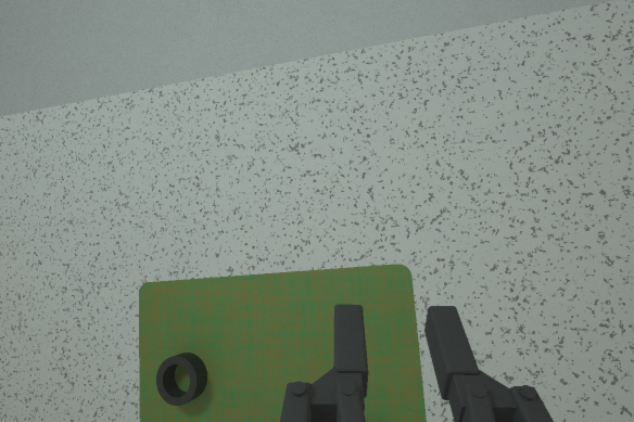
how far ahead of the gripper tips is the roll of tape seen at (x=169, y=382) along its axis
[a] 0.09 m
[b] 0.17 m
[b]

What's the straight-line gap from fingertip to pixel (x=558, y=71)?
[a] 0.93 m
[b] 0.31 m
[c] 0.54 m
[b]

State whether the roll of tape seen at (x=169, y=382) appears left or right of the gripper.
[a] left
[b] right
[a]

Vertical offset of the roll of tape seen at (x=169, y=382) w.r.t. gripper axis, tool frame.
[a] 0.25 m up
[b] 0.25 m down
[b]

